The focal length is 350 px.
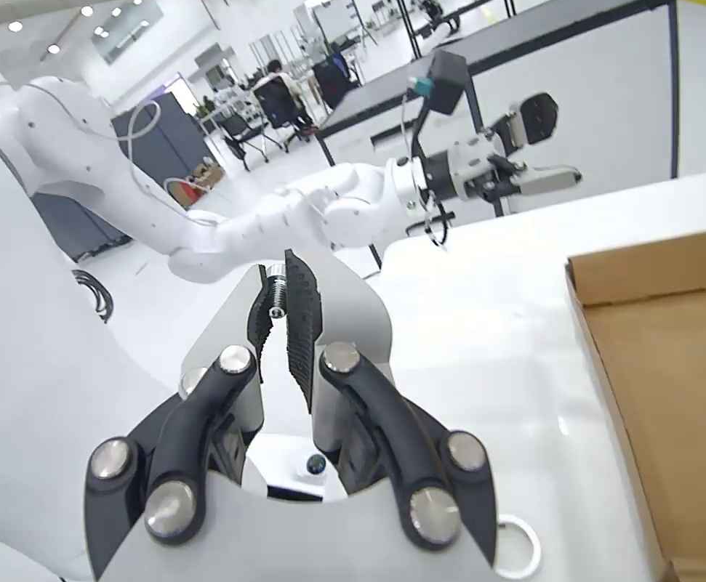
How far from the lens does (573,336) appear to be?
43.8cm

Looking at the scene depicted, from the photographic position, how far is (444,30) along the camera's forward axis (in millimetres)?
3028

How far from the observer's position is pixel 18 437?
245 mm

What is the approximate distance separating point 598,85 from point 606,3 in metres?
0.14

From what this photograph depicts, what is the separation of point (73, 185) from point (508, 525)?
1.937 feet

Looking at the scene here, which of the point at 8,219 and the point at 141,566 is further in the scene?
the point at 8,219

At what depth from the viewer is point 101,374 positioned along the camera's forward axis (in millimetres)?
321

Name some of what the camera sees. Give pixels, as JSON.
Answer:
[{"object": "small threaded bolt", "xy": [276, 292]}]

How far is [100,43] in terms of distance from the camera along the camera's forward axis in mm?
4579

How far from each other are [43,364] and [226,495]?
1.049ft

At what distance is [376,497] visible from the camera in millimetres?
63

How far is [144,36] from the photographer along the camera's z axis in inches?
187.48

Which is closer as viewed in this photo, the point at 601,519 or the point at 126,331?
the point at 601,519

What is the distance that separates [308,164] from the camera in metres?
3.10

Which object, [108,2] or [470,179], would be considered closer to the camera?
[470,179]

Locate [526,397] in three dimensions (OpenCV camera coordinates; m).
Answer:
(0.189, 0.119, 0.412)

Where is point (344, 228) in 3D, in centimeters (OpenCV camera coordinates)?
(-1.7, -7.8, 43.7)

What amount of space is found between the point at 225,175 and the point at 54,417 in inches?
166.56
